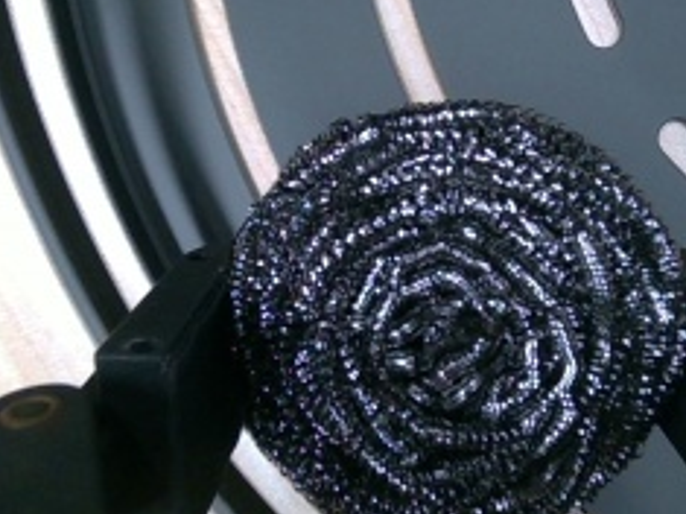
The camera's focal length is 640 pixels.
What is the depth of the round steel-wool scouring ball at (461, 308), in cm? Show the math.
Actual size ≈ 5.4 cm
Opposite edges: (298, 489), (602, 154)
Size in pixels = √((602 − 298)² + (489 − 154)²) = 452 px
Distance = focal length × actual size / size in pixels = 640 × 5.4 / 452 = 7.6 cm
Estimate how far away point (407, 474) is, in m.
0.073
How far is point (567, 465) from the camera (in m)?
0.075
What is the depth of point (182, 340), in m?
0.070
